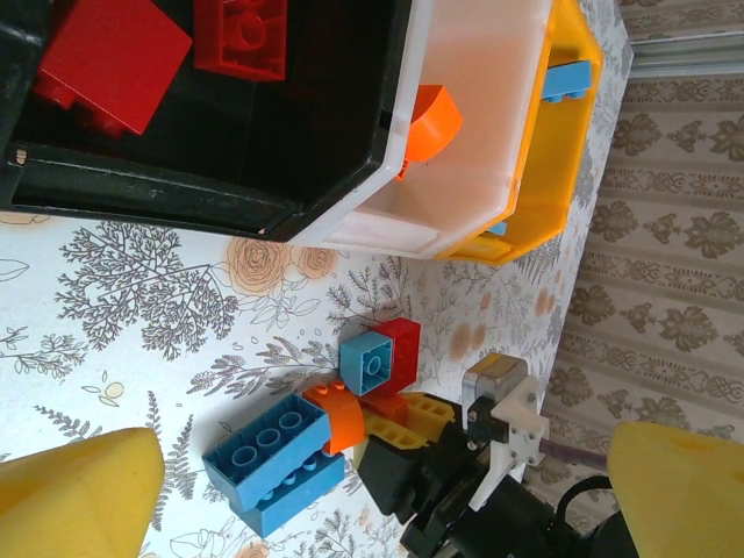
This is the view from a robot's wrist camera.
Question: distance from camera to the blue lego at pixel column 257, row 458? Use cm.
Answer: About 24.0 centimetres.

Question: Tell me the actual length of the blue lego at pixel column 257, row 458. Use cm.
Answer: About 6.8 centimetres.

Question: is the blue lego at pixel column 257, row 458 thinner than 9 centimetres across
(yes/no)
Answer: Yes.

